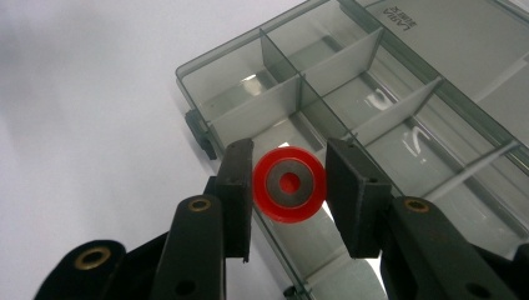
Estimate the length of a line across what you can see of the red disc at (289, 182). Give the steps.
Physical span ≈ 2.4 cm
Edges: (289, 146), (289, 221)
Span in pixels = 221 - 146 = 75 px
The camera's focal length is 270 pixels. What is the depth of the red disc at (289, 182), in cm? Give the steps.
Distance from the camera = focal length · physical span / span in pixels = 270 · 2.4 / 75 = 8.6 cm
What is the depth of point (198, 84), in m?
0.189
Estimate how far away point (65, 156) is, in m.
0.202
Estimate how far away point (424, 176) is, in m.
0.171
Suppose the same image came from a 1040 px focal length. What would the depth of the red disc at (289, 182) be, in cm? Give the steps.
Distance from the camera = focal length · physical span / span in pixels = 1040 · 2.4 / 75 = 33.3 cm
